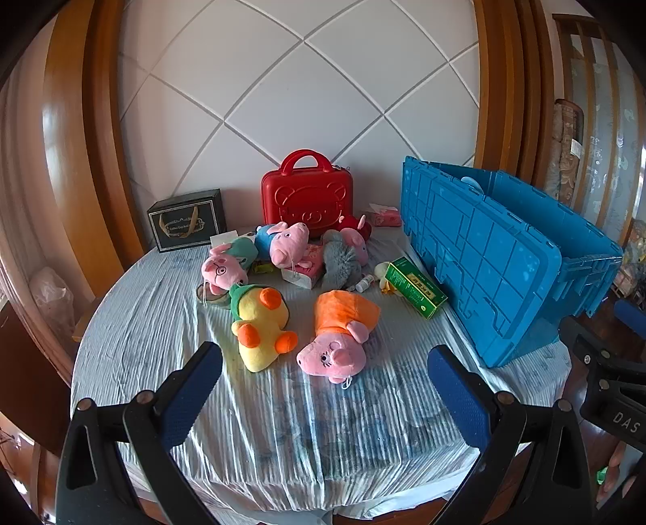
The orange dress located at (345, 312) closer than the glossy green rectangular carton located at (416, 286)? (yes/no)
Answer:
yes
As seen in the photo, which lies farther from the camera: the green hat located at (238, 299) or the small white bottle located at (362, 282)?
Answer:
the small white bottle
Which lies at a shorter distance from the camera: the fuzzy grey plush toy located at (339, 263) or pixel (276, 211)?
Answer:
the fuzzy grey plush toy located at (339, 263)
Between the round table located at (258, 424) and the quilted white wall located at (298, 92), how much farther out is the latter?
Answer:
345 mm
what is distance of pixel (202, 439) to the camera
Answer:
307 mm
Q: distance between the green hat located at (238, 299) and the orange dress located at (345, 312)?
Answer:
210 mm
